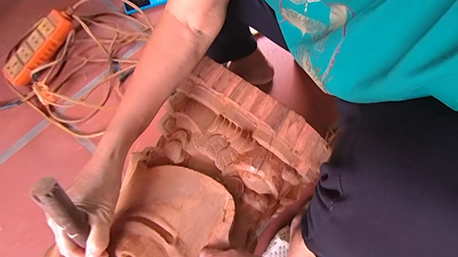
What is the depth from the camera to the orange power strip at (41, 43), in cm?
66.4
